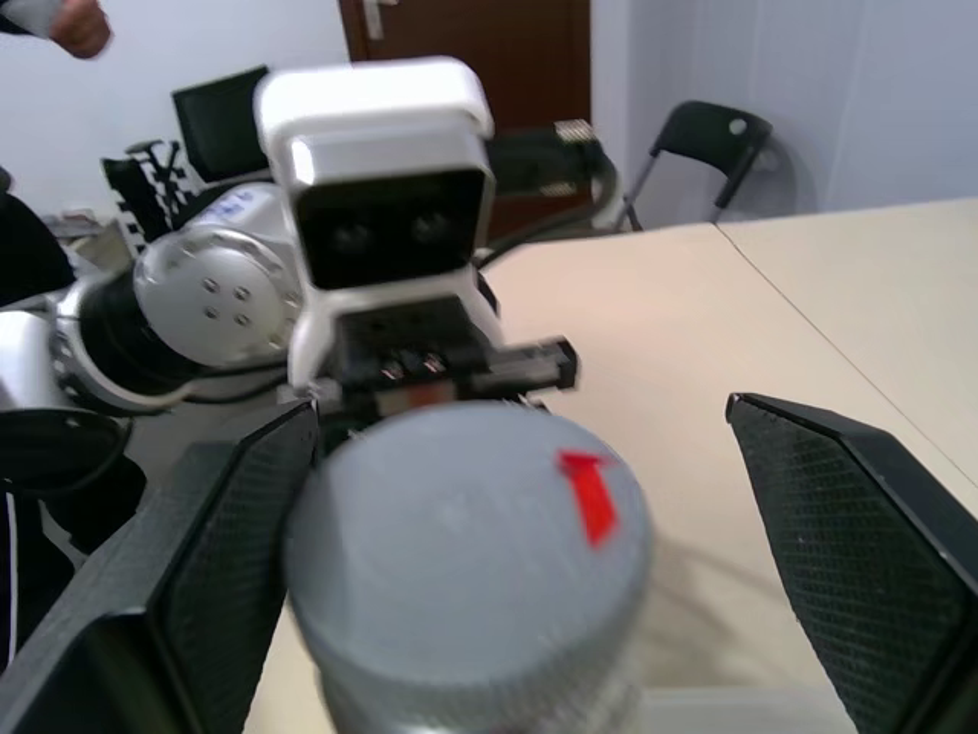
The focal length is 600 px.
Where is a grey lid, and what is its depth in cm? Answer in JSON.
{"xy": [456, 600], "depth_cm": 6.9}
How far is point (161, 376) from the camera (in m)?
0.266
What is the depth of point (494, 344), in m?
0.170
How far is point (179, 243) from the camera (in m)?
0.231
